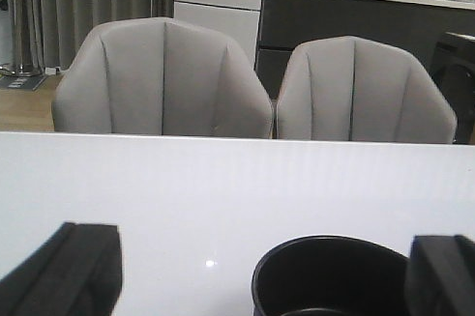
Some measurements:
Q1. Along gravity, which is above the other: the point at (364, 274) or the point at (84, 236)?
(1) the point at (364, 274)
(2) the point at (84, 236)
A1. (2)

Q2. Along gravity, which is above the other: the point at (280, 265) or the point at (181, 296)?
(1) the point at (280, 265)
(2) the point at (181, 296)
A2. (1)

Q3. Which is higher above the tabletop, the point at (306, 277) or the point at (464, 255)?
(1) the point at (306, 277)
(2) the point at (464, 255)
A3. (2)

